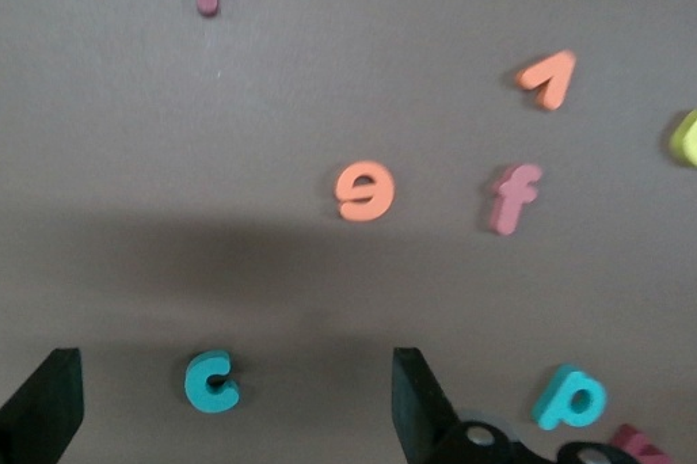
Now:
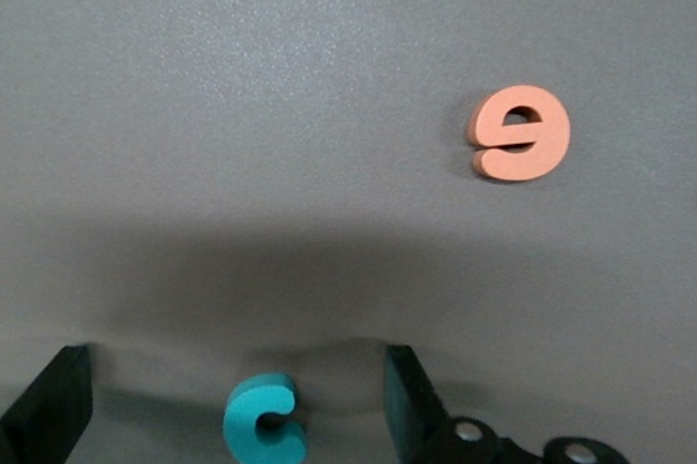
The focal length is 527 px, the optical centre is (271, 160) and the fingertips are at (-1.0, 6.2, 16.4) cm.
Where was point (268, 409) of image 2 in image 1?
[213, 373]
